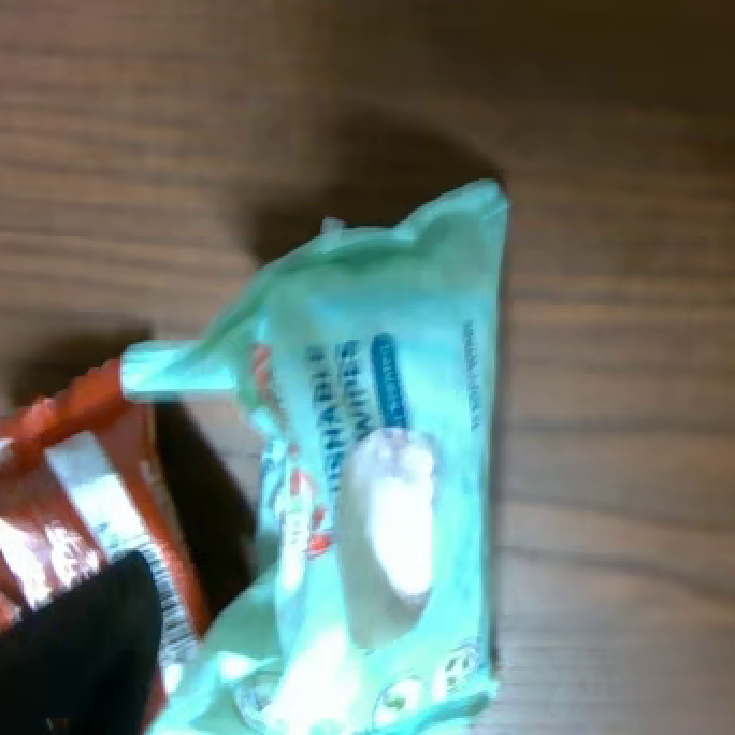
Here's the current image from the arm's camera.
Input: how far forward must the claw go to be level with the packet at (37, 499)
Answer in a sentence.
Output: The approach-axis offset between the TCP and the packet at (37, 499) is 4.2 centimetres.
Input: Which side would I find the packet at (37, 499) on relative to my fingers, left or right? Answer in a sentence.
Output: Relative to the gripper, the packet at (37, 499) is on the left.
